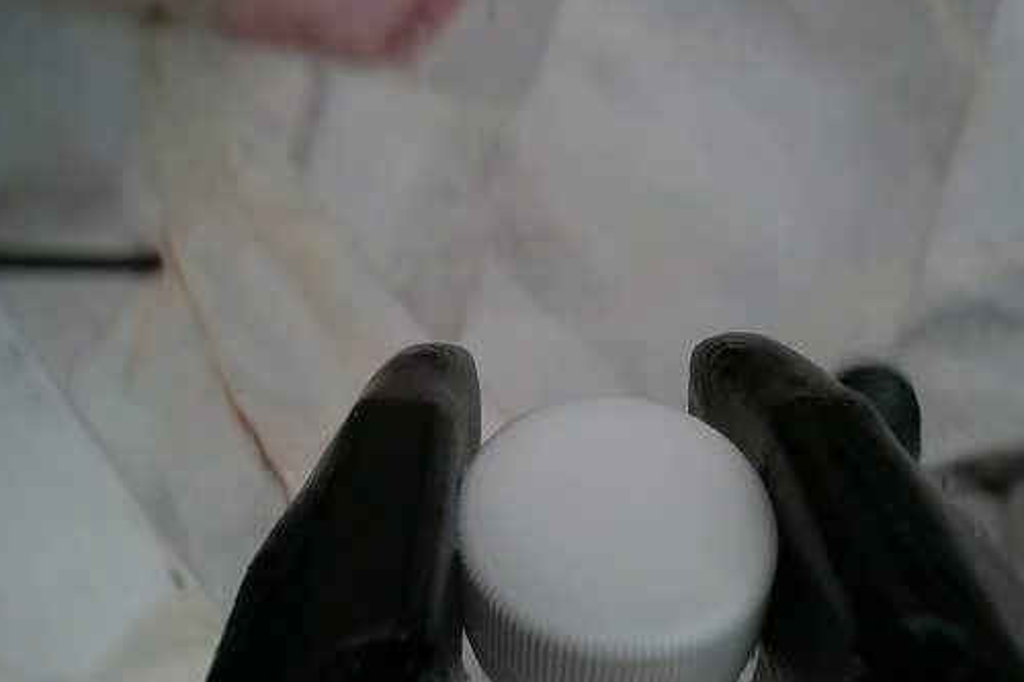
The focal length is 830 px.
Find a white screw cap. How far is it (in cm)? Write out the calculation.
Location: (613, 568)
Edges: (466, 595), (774, 571)
Size in pixels = √((774 - 466)² + (595 - 571)²) = 309 px
True size ≈ 2.6 cm
Distance from the camera = focal length × true size / size in pixels = 830 × 2.6 / 309 = 7.0 cm
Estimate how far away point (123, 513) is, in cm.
81.0
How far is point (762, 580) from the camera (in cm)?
6.7
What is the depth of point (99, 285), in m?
0.829
